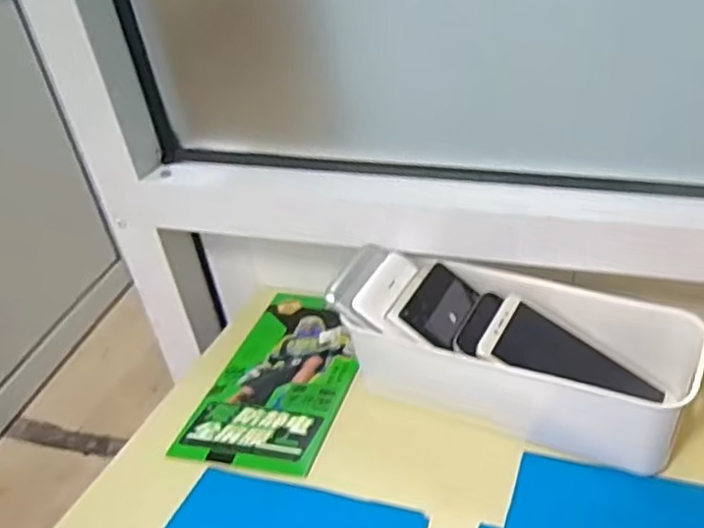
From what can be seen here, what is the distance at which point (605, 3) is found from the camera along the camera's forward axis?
70.3cm

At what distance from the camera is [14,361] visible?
1.707 m

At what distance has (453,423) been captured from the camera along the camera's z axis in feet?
1.615

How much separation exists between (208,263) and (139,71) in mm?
190

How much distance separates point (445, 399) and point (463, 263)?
0.105 meters

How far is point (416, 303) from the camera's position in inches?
18.82

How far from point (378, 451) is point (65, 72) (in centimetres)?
37.1

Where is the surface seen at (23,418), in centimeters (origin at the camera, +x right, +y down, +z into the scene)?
(-71.4, 34.9, 167.2)

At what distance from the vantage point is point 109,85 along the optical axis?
1.853ft

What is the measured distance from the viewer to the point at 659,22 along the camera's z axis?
69.7 centimetres

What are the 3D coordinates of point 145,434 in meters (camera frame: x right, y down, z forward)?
(-0.146, 0.126, 0.533)

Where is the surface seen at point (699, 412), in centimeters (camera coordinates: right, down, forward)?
(25.6, 10.9, 46.0)

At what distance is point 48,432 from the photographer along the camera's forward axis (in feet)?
5.385

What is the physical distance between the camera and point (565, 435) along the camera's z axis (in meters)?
0.451

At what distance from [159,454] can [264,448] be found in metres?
0.075

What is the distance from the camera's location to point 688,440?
0.443 meters

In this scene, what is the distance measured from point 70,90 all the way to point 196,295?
8.25 inches
